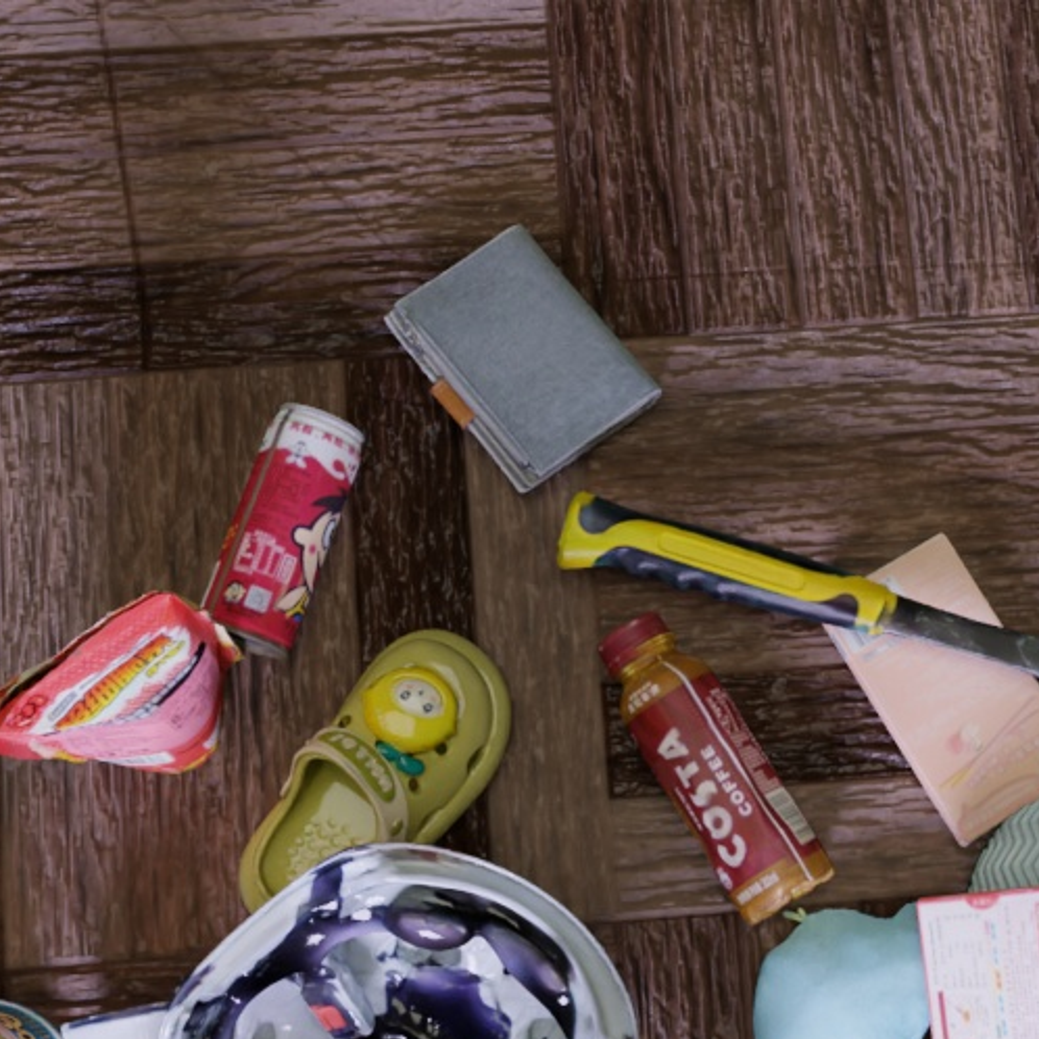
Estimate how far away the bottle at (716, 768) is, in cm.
104.0
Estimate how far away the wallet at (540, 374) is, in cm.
108.4
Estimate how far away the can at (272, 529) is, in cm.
105.5
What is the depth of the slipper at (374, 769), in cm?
102.2
